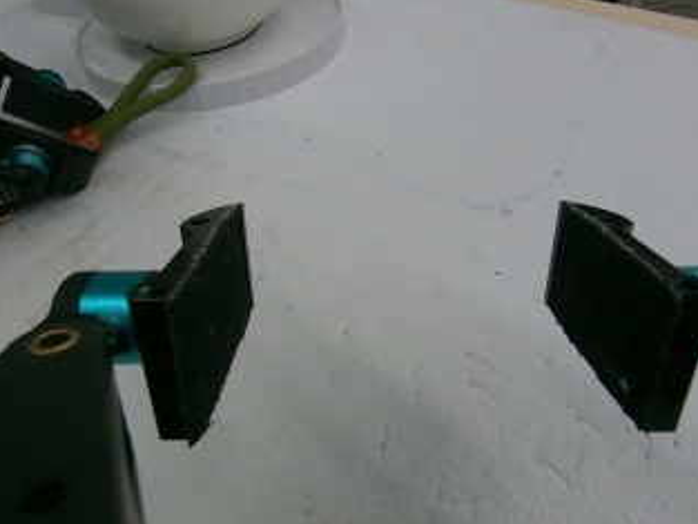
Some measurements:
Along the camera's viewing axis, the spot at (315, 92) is 272 mm out.
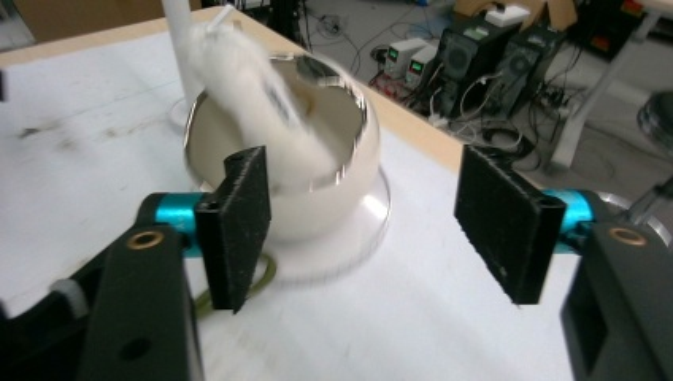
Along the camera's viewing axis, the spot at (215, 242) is 75 mm out.
